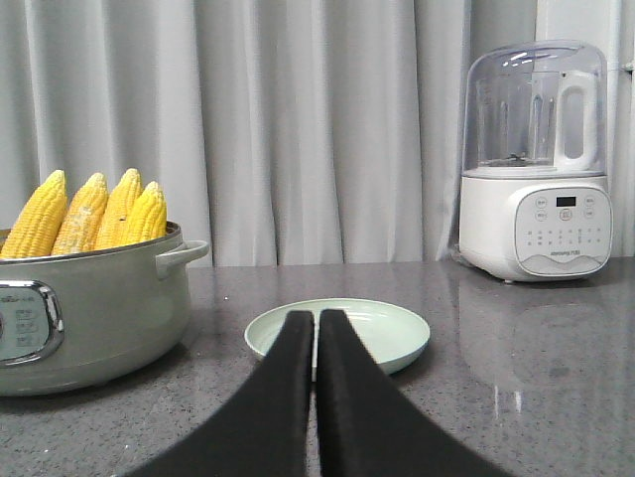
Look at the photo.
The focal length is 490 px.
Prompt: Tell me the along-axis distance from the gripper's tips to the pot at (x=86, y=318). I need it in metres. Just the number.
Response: 0.278

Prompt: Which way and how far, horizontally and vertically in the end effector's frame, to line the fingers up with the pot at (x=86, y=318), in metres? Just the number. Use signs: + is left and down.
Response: 0.199, 0.164

